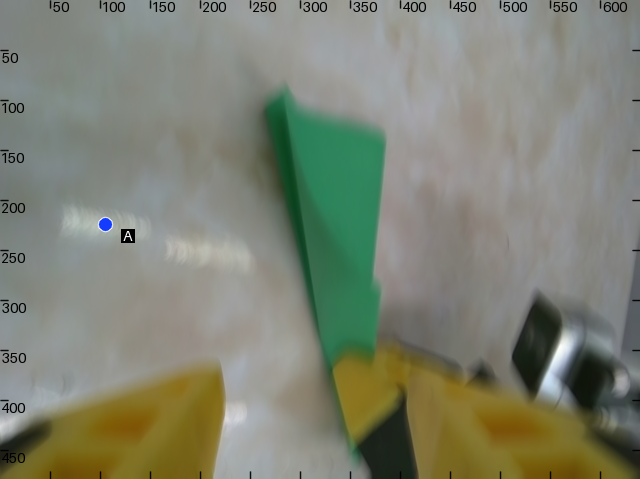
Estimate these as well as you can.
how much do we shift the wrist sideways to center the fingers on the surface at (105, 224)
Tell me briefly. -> Should be 3.1 inches to the left.
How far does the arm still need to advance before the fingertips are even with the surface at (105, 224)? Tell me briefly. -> 2.5 inches forward.
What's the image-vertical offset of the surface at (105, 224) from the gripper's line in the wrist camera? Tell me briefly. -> A correction of 0.6 inches up.
